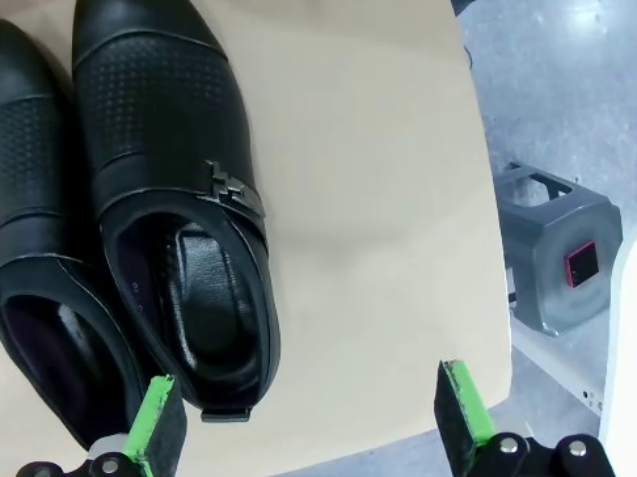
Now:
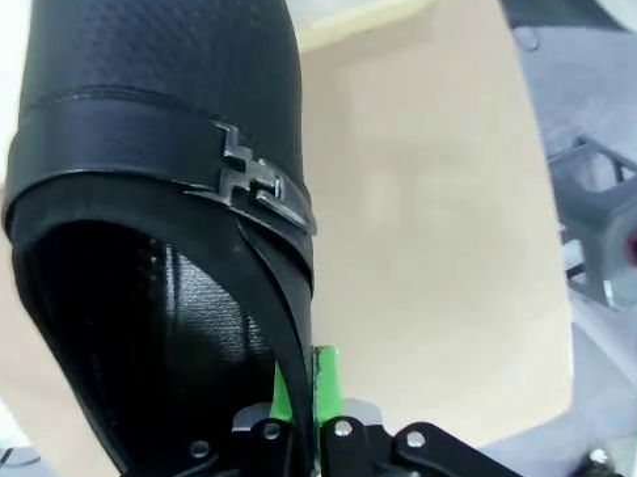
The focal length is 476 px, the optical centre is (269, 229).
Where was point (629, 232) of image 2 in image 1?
[566, 248]
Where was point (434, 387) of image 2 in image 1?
[329, 352]
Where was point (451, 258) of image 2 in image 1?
[348, 166]
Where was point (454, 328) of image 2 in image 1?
[353, 266]
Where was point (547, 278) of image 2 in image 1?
[475, 208]
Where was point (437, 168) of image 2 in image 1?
[329, 49]
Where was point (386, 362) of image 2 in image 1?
hidden
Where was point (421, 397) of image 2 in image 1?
[311, 367]
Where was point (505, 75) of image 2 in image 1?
out of view
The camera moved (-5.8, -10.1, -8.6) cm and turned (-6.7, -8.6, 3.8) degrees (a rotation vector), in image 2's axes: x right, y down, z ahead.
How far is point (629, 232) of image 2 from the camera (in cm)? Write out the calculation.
In image 1: (566, 248)
Lens distortion: too large to triangulate
Depth ~ 79.5 cm
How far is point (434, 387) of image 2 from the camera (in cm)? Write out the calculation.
In image 1: (329, 352)
Lens distortion: too large to triangulate
Depth ~ 40.2 cm
